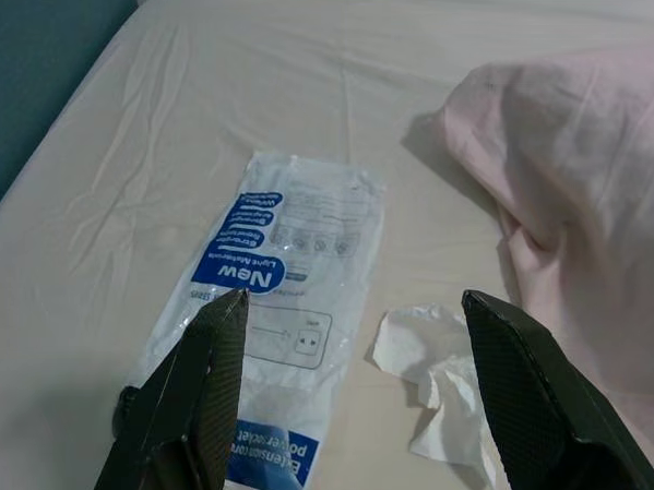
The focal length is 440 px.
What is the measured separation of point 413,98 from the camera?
600mm

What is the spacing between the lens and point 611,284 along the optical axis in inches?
13.68

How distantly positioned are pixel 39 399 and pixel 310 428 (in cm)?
22.8

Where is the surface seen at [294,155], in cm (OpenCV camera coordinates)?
(-3.8, -10.6, 52.8)

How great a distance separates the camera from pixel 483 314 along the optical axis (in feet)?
0.33

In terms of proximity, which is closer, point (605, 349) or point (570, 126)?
point (605, 349)

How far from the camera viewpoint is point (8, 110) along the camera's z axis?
1.671 ft

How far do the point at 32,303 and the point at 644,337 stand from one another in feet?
1.68

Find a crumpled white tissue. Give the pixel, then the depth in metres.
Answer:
(436, 368), 0.342 metres

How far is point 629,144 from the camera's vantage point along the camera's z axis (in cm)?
35.3

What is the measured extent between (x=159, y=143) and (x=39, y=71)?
17.5 centimetres

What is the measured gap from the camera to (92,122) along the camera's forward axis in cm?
57.3

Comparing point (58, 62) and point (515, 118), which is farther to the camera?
point (58, 62)

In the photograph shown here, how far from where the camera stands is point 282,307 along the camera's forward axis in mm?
397

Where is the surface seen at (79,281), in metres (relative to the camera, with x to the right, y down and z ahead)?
(-0.242, 0.035, 0.434)

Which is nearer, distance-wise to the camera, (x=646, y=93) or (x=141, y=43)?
(x=646, y=93)

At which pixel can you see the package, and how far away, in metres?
(268,349), 0.376 metres

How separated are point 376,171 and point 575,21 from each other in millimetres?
572

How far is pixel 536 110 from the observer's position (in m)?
0.42
